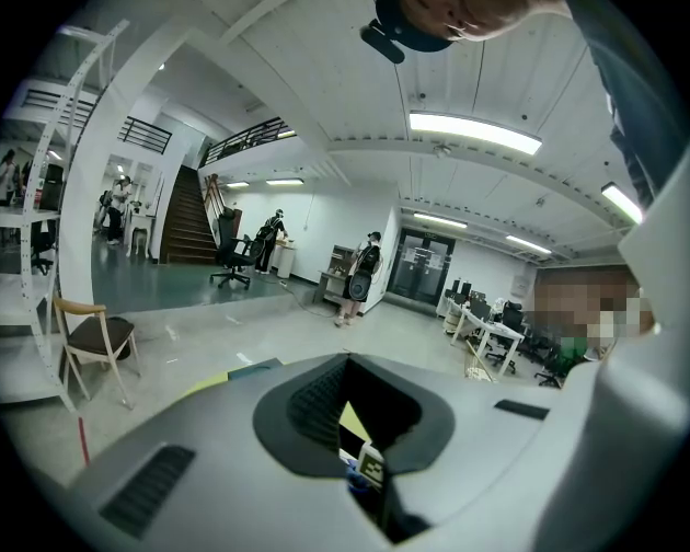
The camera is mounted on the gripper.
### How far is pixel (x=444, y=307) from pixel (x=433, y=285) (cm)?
72

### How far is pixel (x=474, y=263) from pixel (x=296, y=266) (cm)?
489

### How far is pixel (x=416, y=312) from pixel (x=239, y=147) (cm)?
650

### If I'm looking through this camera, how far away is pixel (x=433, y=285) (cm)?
456

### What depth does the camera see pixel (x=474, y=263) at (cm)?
406

